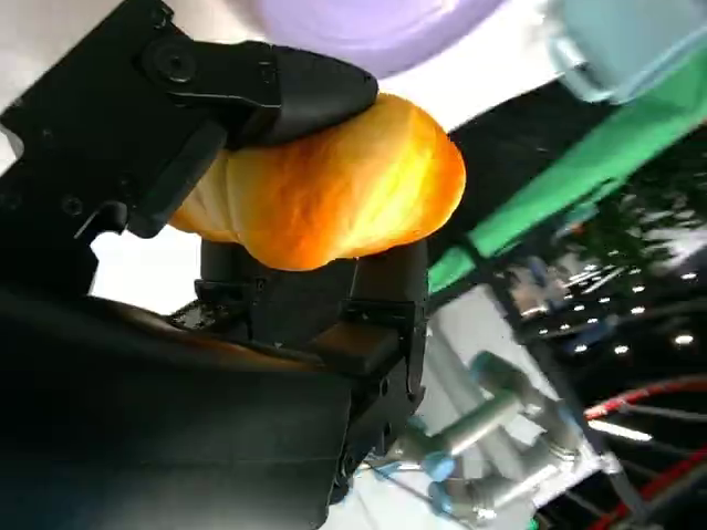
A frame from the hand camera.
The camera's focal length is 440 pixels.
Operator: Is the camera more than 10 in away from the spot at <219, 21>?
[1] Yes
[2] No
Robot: [2] No
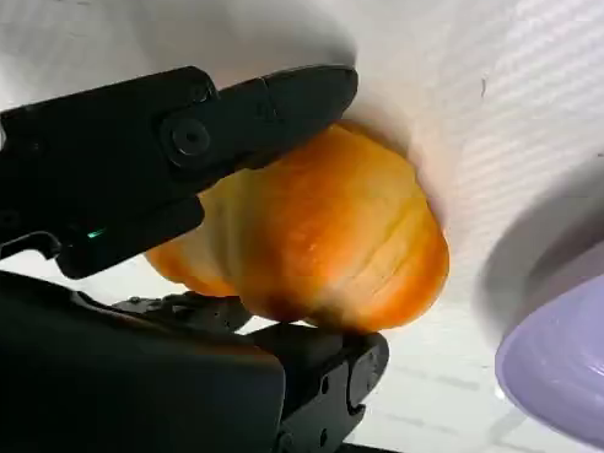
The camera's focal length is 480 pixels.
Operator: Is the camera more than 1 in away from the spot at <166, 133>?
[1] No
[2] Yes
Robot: [2] Yes
